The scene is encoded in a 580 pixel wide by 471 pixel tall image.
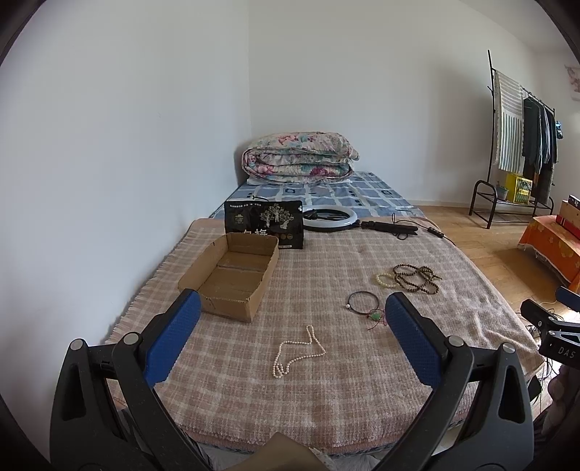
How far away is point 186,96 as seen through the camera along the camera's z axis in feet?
2.246

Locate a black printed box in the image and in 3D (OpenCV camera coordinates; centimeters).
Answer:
(264,224), at (-7.9, -1.4, 66.0)

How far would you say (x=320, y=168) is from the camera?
4.608 feet

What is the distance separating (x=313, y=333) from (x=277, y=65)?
1.910 m

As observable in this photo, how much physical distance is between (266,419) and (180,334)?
0.274 metres

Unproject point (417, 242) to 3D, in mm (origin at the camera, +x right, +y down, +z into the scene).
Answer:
(431, 46, 674)

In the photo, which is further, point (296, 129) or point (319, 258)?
point (296, 129)

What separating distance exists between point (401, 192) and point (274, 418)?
6.821 ft

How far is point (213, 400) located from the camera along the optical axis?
256 mm

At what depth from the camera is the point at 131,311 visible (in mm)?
404

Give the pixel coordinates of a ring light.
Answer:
(330,217)

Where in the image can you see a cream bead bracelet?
(386, 280)

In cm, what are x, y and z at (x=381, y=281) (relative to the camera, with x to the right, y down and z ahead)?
(22.2, 13.0, 50.6)

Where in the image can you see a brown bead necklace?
(417,277)

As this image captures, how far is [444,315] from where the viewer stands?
0.382 m

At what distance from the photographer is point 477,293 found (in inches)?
16.38

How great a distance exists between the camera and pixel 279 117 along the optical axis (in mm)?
1690

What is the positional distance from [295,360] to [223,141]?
113.3 cm

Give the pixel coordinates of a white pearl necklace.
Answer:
(297, 353)

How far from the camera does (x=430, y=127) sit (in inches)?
63.70

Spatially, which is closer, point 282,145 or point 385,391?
point 385,391

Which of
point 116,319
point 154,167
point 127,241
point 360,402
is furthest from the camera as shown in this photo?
point 154,167

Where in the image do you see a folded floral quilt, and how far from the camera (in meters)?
(299, 154), 1.364 meters
